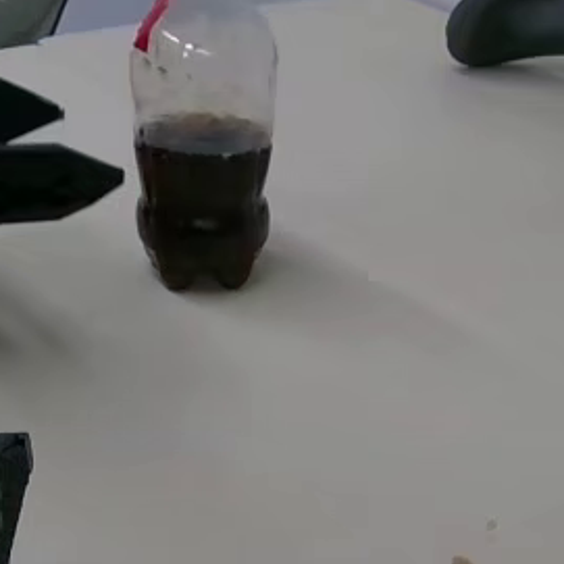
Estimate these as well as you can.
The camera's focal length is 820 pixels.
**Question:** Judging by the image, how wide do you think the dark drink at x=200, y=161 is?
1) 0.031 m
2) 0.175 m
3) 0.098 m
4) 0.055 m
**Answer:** 4) 0.055 m

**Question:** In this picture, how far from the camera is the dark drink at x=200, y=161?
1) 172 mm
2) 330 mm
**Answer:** 2) 330 mm

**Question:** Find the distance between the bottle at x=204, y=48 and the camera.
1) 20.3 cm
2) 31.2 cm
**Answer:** 2) 31.2 cm

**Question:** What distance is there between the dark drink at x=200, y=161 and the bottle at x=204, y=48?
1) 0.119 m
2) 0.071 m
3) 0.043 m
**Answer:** 3) 0.043 m

